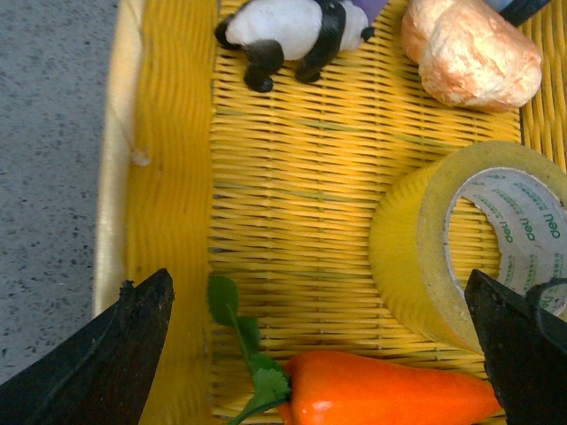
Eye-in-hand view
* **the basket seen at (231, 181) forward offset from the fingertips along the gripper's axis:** 10 cm
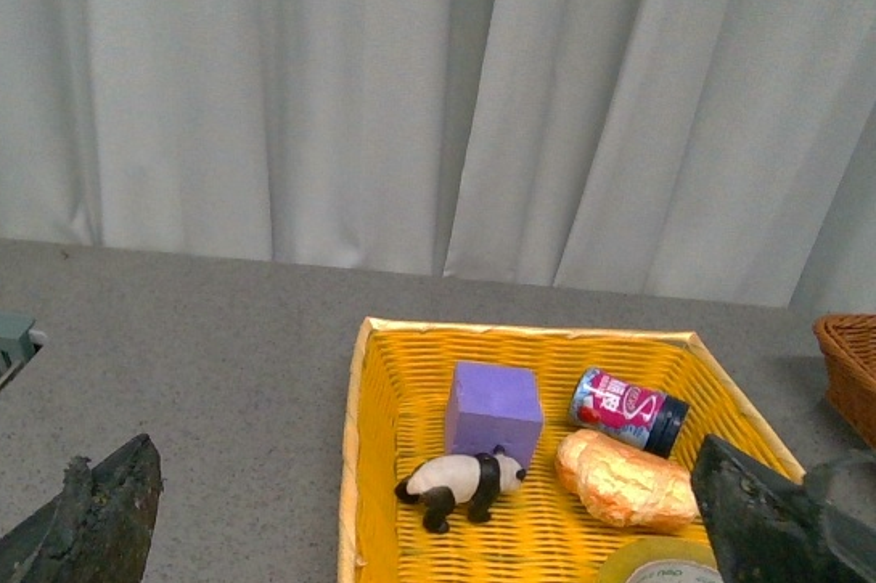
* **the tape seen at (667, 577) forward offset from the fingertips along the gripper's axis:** 17 cm
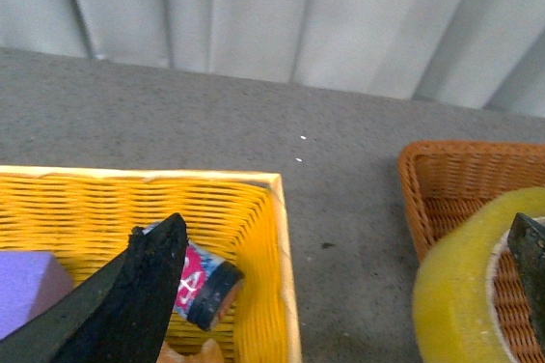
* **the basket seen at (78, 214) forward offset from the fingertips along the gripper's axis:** 16 cm
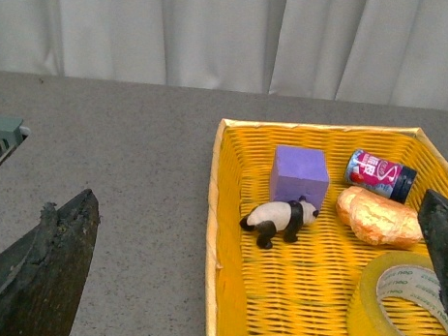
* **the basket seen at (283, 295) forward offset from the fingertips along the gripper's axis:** 17 cm
